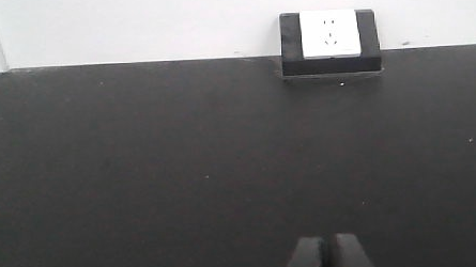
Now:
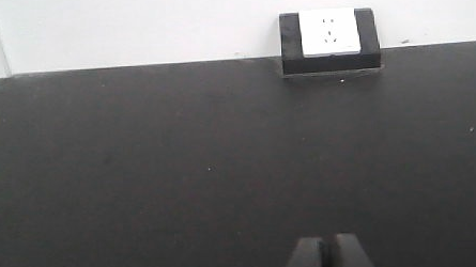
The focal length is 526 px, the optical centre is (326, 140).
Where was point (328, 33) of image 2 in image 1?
[329, 35]
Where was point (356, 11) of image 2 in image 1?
[357, 12]
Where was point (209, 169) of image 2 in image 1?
[207, 175]
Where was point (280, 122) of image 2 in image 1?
[279, 126]
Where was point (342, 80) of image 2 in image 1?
[342, 83]
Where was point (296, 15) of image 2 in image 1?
[297, 15]
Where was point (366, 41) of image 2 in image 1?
[366, 43]
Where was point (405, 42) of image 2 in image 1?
[406, 44]
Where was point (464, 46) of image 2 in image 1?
[465, 49]
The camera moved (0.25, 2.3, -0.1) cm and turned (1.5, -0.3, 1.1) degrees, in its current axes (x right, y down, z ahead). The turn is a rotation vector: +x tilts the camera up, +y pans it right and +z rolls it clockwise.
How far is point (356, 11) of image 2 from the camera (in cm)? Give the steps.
Same point in image 1: (357, 12)
Lens distortion: small
With the camera's turn undone = (357, 12) rotated by (-1.5, 0.3, -1.1) degrees = (357, 26)
Shift in y = 26 - 11 = 15 px
Pixels from centre = 26 - 140 = -114 px
Depth = (focal length · move down - pixels from centre · move ahead) / shift = (526 · 2.3 - (-114) · (-0.1)) / 15 = (1209.8 - 11.4) / 15 = 1198.4 / 15 = 79.9 cm
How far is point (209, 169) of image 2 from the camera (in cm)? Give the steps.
Same point in image 1: (207, 175)
Lens distortion: small
With the camera's turn undone = (207, 175) rotated by (-1.5, 0.3, -1.1) degrees = (210, 191)
Shift in y = 191 - 169 = 22 px
Pixels from centre = 191 - 140 = 51 px
Depth = (focal length · move down - pixels from centre · move ahead) / shift = (526 · 2.3 - 51 · (-0.1)) / 22 = (1209.8 - (-5.1)) / 22 = 1214.9 / 22 = 55.2 cm
